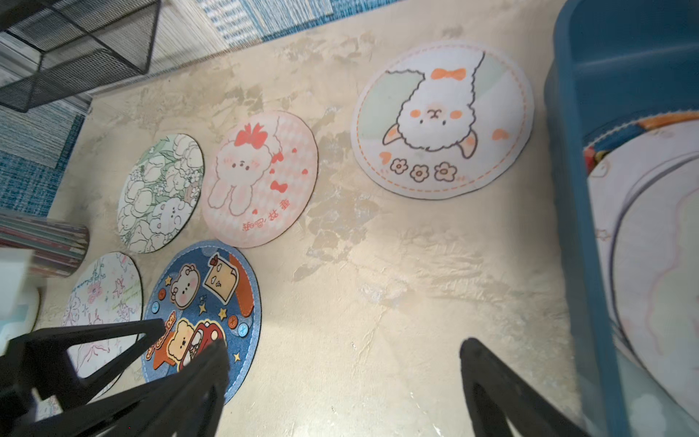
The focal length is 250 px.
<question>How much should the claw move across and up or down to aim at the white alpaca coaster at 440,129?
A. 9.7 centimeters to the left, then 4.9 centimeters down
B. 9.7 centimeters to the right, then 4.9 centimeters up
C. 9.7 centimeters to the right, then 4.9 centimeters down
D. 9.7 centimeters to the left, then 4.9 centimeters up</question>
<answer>B</answer>
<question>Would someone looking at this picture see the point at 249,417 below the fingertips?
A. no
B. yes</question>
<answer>B</answer>
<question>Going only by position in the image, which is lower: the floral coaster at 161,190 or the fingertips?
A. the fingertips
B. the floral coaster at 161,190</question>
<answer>A</answer>
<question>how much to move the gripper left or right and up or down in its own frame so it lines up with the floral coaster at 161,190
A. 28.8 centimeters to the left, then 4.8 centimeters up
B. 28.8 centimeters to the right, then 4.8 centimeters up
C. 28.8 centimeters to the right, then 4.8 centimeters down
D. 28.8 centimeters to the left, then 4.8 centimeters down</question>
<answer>D</answer>
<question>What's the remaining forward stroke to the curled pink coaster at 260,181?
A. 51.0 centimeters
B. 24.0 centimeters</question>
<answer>B</answer>
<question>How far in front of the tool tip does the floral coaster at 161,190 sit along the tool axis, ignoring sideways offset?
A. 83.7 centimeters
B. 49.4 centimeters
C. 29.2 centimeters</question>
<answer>C</answer>
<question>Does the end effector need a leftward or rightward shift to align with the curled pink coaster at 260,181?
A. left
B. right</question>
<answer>A</answer>
